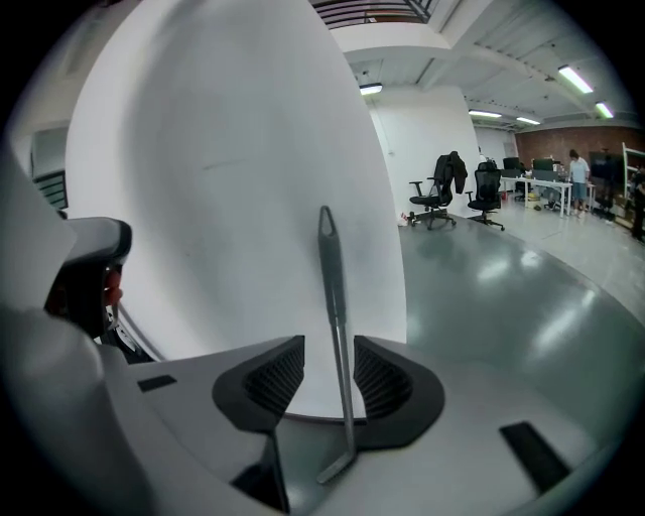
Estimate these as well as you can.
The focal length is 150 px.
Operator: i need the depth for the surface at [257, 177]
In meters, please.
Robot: 0.135 m.
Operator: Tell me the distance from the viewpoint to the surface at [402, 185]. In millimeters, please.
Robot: 2467 mm.
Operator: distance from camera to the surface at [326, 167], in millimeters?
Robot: 130 mm.
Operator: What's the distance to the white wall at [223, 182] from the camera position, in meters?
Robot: 0.138 m.
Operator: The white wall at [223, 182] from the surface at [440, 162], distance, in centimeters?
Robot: 327.4 cm.
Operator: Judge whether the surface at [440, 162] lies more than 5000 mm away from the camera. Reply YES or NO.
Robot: NO.
